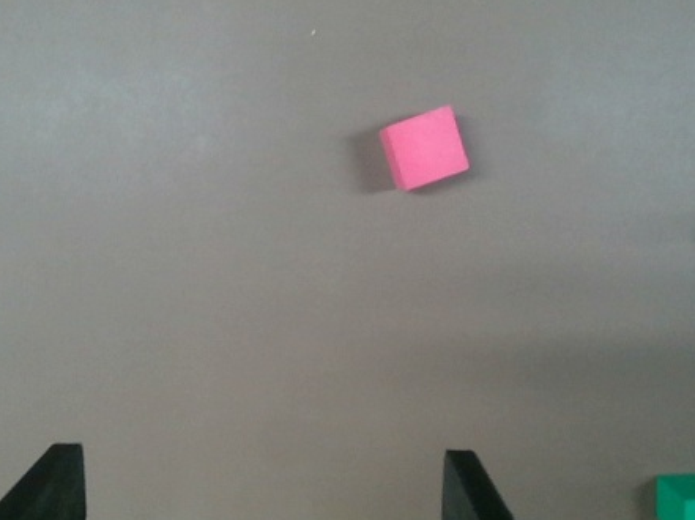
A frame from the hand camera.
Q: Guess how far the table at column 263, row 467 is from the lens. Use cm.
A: 63.9 centimetres
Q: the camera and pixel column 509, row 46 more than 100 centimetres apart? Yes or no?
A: no
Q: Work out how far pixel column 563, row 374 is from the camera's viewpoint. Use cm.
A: 64.0 centimetres
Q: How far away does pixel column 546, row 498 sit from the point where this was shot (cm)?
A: 65.9 centimetres
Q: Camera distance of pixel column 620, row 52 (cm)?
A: 59.7 centimetres
